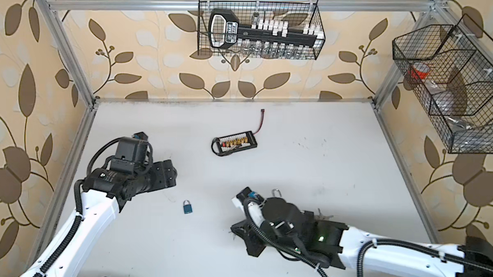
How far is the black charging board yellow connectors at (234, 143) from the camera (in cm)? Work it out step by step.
Opposite edges: (211, 148), (256, 138)
Physical size: about 16.5 cm
Size in the image = sqrt((256 - 211)^2 + (148 - 138)^2) = 46 px
Focal length: about 300 px
Depth = focal length * physical size / size in the image = 300 * 16.5 / 46 = 107.6 cm
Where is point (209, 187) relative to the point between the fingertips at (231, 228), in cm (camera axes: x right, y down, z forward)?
-5.6, -11.2, -2.7
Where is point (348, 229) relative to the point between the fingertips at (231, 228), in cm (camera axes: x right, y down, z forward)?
21.0, -6.5, -20.9
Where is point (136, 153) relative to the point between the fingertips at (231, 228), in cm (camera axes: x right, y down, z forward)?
-20.5, -20.4, -14.5
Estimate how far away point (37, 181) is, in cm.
92.9
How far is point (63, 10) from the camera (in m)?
0.980
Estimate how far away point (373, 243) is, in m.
0.523
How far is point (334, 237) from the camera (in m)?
0.572
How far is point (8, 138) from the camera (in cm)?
80.8
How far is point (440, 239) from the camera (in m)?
0.920
